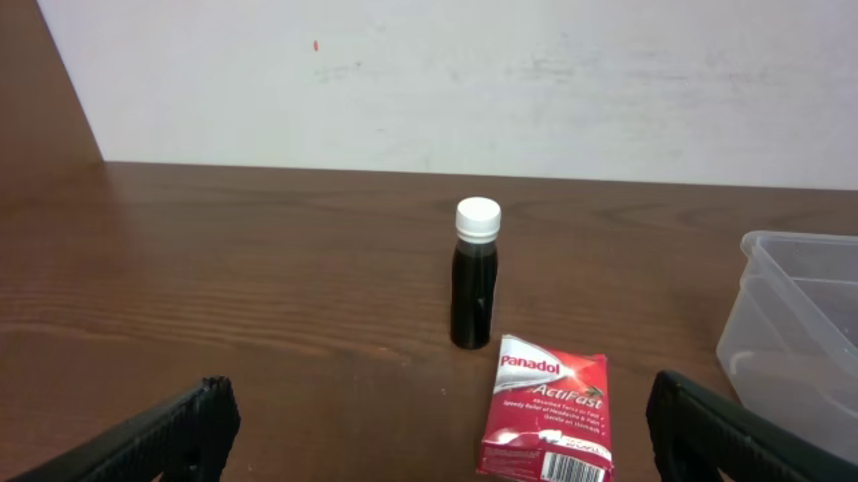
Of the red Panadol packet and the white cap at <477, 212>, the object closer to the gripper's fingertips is the red Panadol packet.
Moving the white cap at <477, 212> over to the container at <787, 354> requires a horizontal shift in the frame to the right.
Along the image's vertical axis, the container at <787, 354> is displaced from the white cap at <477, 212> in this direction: down.
